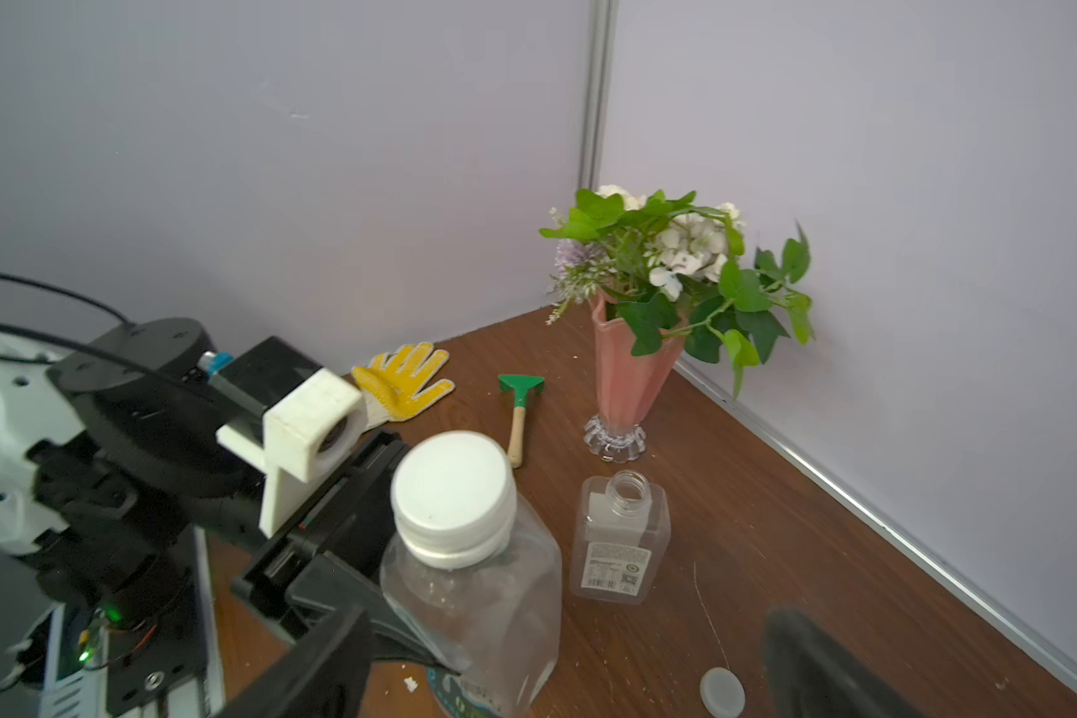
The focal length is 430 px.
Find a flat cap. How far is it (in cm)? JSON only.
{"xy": [722, 692], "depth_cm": 42.4}
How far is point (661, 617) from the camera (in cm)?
47.6
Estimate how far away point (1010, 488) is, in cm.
44.6
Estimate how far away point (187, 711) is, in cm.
39.1
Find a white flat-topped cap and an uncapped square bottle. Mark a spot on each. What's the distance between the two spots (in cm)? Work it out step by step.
White flat-topped cap: at (452, 491), depth ≈ 14.1 cm
Uncapped square bottle: at (619, 539), depth ≈ 40.3 cm
Difference across the image ≈ 14.1 cm
Depth difference = 40.3 - 14.1 = 26.2 cm
Straight-line distance = √(difference across the image² + depth difference²) = √(14.1² + 26.2²) = 29.8 cm
